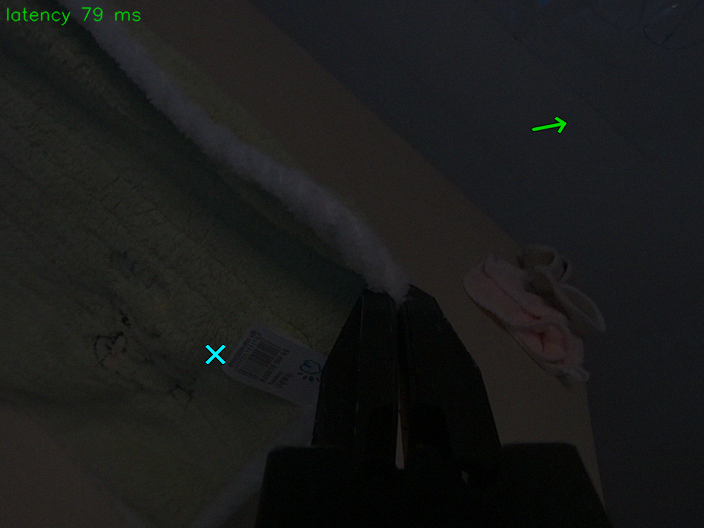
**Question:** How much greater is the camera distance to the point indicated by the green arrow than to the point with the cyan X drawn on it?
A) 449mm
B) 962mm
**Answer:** B) 962mm

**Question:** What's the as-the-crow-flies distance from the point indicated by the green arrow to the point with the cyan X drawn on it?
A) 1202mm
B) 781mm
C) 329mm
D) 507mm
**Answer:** A) 1202mm

